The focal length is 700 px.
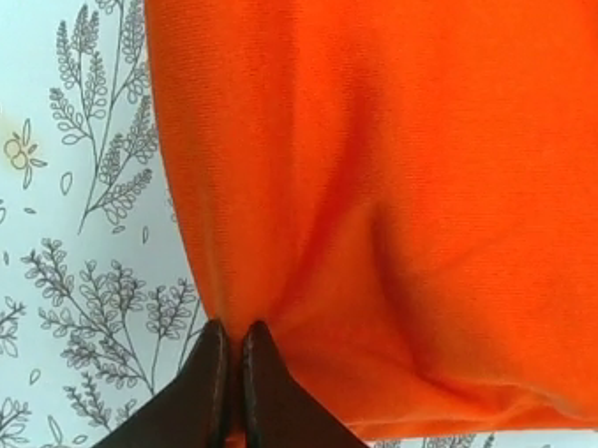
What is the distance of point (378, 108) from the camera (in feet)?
0.542

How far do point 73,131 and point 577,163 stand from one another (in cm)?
13.2

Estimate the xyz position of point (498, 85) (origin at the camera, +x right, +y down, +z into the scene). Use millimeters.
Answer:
(46, -32, 167)

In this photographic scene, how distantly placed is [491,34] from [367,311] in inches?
2.82

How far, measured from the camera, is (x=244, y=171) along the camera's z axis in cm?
14.3

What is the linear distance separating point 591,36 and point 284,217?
8.3 centimetres

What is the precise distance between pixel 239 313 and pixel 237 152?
3.3cm

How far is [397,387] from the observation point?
0.572 feet

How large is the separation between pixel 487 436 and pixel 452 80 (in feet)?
0.313

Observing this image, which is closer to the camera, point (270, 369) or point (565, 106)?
point (270, 369)

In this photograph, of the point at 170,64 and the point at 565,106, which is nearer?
the point at 170,64

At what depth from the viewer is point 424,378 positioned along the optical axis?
17.6cm

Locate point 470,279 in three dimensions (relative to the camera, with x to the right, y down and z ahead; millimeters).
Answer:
(41, 13, 169)

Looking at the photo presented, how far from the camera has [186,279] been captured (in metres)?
0.196

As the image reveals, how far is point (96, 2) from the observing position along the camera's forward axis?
0.187 meters

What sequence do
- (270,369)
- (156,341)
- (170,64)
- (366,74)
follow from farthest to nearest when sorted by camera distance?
(156,341) → (366,74) → (170,64) → (270,369)

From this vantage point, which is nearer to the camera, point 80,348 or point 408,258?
point 408,258

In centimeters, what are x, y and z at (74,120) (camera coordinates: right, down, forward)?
(-6.3, -2.9, 19.2)

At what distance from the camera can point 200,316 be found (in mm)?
197

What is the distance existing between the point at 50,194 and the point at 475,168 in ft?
0.384

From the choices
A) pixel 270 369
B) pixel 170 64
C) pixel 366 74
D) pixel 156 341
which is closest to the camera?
pixel 270 369

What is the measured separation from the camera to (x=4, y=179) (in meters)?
0.197

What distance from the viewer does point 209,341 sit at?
129mm
